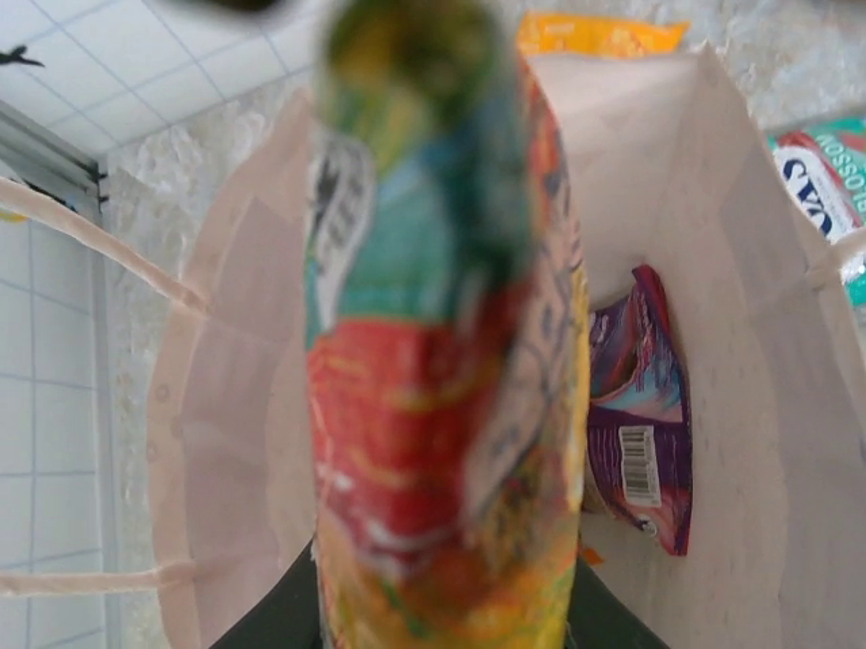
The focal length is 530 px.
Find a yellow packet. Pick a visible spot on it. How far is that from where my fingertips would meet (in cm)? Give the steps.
Where the fingertips would meet: at (438, 509), depth ≈ 9.6 cm
Yellow packet: at (545, 33), depth ≈ 42.7 cm
Ahead = object depth - fingertip depth = 42.7 - 9.6 = 33.1 cm
Right of the fingertips ≈ 9.2 cm
Down from the fingertips ≈ -27.2 cm
Distance = √(ahead² + right² + down²) = √(33.1² + 9.2² + (-27.2)²) = 43.8 cm
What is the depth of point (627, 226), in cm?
21.8
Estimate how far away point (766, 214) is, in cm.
13.0
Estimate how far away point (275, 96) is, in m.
0.51
